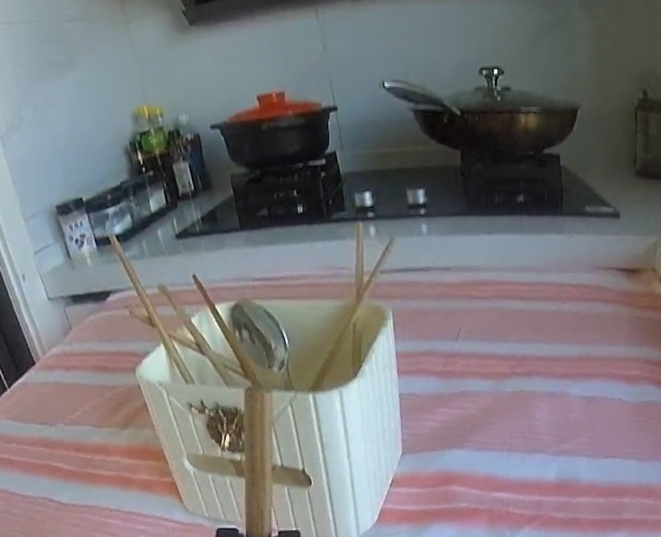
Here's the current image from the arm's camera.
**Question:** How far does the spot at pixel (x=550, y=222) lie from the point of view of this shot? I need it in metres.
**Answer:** Roughly 0.788 m.

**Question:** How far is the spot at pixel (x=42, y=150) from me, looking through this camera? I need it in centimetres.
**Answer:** It's 95.3 cm away.

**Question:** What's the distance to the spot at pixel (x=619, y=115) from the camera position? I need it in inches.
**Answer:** It's about 45.5 in away.

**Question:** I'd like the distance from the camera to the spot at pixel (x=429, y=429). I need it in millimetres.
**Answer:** The camera is 450 mm from the spot at pixel (x=429, y=429).

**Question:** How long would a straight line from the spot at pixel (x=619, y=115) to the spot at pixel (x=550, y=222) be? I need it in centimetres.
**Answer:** Around 60.0 cm, point to point.

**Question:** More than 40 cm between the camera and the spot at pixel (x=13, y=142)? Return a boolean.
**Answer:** True

